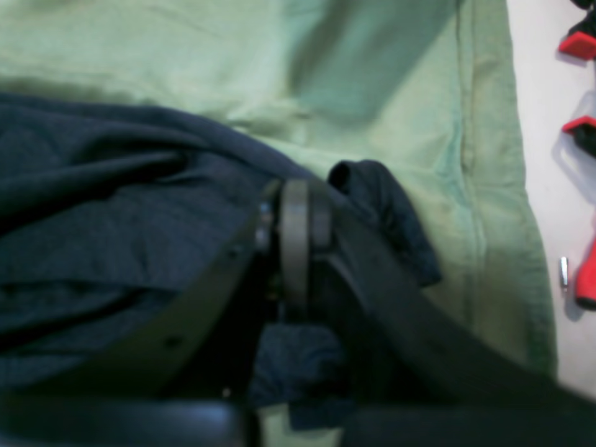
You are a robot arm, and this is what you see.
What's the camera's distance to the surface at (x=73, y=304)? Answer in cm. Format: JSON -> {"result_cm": 15.1}
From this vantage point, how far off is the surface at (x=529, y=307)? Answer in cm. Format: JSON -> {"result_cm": 21.4}
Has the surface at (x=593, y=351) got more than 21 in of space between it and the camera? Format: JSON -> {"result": false}
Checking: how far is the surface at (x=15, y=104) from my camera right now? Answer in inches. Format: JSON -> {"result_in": 6.5}
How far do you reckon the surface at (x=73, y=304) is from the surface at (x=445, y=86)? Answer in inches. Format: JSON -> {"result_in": 9.8}
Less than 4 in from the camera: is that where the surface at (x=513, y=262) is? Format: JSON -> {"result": false}
